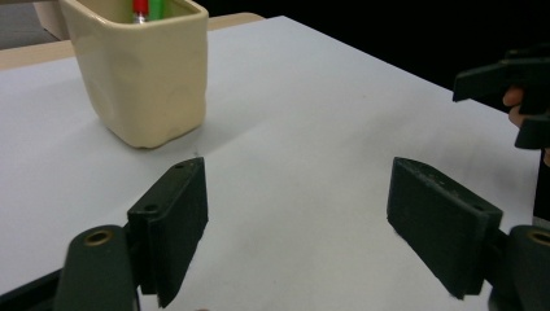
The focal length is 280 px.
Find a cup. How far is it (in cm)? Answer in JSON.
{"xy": [142, 61], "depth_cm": 19.2}
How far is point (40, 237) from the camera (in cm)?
18.2
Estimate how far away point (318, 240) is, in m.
0.219
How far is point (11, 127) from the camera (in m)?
0.247
